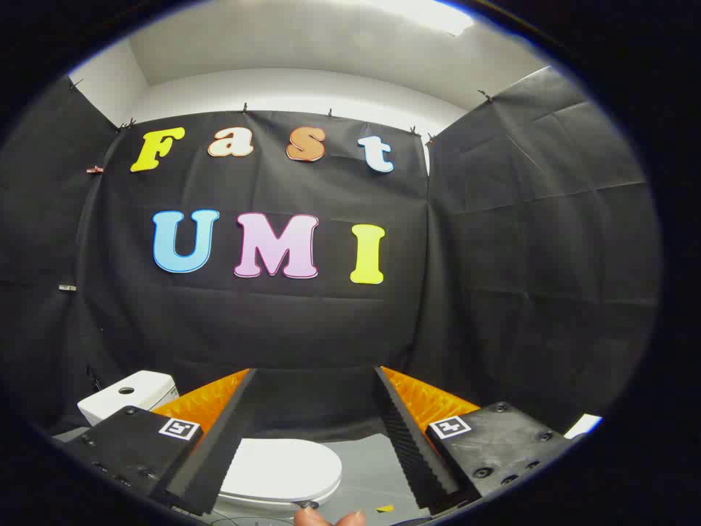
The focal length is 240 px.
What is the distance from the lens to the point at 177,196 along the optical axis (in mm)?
813

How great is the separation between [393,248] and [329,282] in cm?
36.7

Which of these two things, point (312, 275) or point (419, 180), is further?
point (419, 180)

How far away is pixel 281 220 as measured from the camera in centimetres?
98.1

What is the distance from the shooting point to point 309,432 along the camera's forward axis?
970 mm

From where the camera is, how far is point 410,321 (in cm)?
113.5

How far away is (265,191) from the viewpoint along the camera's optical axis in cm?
97.0

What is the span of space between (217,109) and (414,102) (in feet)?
5.212

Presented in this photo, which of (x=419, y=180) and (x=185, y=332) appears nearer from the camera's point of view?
(x=185, y=332)

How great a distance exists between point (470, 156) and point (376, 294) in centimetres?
95.9

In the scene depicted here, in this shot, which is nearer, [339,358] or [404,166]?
[339,358]

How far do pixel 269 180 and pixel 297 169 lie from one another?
15.3 cm

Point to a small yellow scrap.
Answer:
[385,508]

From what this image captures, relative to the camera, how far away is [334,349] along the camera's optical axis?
39.35 inches

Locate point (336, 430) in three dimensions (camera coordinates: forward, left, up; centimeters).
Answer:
(102.6, 3.4, -111.8)

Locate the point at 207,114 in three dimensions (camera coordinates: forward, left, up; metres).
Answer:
(0.873, 0.770, 0.992)

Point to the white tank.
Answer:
(128, 394)

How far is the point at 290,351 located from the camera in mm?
934

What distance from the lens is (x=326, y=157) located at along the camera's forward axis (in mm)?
1091
